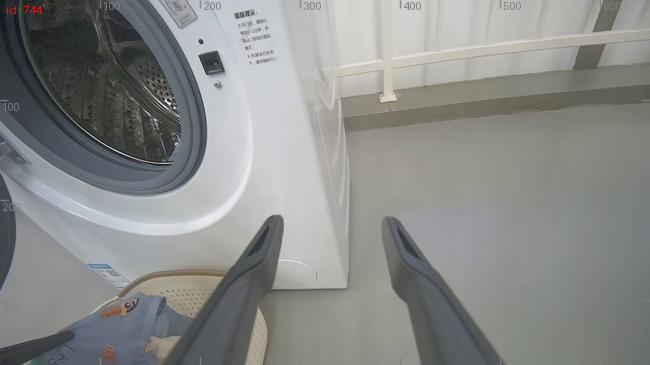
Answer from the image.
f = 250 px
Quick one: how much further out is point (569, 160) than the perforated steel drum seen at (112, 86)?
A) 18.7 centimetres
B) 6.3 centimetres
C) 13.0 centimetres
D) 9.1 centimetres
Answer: C
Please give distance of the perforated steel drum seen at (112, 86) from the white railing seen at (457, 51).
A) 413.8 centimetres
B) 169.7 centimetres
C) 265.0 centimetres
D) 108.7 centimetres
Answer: D
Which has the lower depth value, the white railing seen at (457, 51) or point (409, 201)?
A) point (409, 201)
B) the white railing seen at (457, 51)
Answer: A
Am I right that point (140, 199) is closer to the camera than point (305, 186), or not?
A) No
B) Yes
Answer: A
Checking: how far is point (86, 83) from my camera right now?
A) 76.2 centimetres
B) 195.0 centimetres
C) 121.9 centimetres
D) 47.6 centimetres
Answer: D
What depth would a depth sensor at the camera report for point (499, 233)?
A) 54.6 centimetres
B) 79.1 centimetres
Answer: A
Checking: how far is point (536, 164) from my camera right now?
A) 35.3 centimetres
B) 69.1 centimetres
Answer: B
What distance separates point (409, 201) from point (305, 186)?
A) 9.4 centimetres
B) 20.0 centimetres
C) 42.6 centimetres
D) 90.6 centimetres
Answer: C
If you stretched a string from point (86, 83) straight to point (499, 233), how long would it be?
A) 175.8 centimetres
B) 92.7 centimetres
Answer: B
